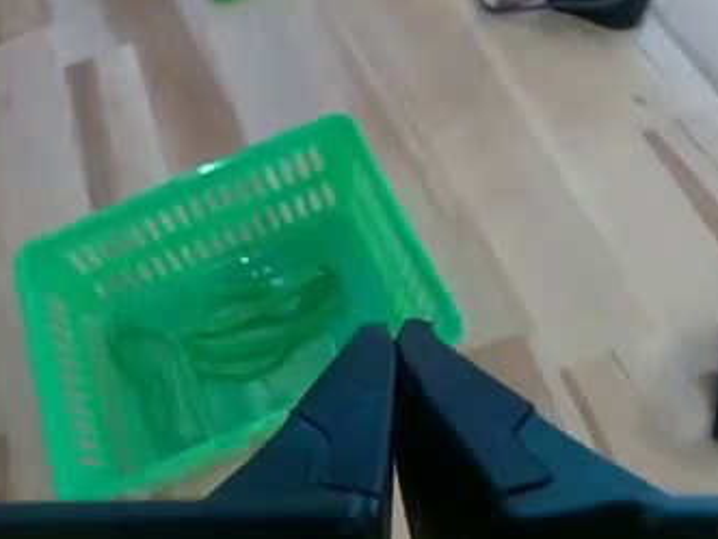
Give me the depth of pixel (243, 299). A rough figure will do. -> 32 centimetres.
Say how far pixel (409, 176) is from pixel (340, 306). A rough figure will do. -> 8 centimetres.
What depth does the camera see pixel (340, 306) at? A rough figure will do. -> 31 centimetres.
